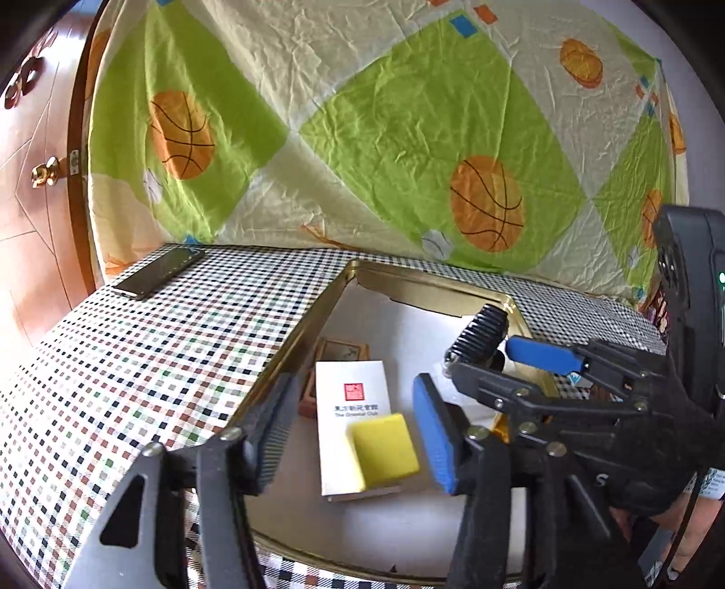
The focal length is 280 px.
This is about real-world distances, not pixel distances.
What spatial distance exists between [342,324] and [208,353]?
0.427 feet

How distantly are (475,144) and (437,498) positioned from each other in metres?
0.44

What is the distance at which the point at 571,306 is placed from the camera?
0.42m

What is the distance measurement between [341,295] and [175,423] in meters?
0.21

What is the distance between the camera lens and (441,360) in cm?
24.6

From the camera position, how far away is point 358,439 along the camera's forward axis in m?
0.12

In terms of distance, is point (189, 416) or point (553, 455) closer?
point (553, 455)

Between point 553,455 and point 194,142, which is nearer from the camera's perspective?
point 553,455

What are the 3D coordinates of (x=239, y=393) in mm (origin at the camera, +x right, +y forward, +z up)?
(-88, 192, -64)

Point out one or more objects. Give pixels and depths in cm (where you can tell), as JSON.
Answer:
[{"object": "checked tabletop", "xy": [113, 363]}, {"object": "brown box", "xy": [338, 354], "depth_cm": 21.3}, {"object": "white box", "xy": [351, 408], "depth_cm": 14.2}, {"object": "phone", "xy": [159, 273], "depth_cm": 32.6}, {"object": "yellow block", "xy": [383, 449], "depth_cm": 11.9}, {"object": "gold tin", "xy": [299, 335], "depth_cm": 20.3}]

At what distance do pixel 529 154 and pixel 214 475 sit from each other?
1.724 ft

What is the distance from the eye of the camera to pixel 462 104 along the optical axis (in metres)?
0.30

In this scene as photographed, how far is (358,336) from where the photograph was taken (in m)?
0.26

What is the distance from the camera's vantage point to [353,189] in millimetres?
399

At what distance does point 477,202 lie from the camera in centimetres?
38.9

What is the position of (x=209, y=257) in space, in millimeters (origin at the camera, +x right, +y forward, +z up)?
(-238, 403, 86)

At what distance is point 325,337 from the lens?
22.9cm

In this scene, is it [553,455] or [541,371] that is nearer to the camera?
[553,455]
